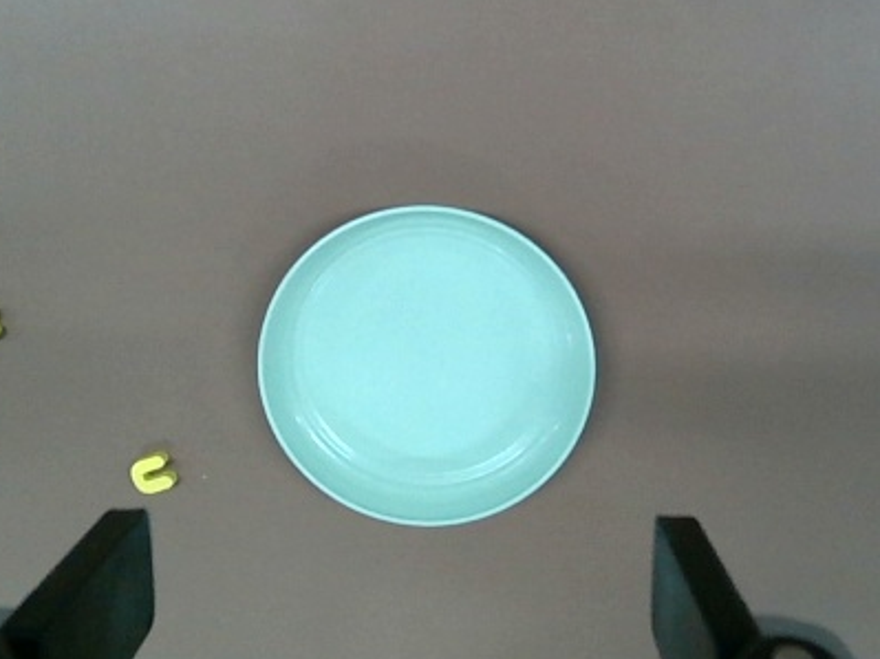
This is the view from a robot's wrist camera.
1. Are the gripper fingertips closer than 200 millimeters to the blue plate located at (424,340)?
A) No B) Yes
A
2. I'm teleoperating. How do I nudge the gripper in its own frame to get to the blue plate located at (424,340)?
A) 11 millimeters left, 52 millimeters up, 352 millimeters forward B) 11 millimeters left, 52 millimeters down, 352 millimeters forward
B
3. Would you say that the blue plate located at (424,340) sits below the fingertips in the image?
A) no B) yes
A
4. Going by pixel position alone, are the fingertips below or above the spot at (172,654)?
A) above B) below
A
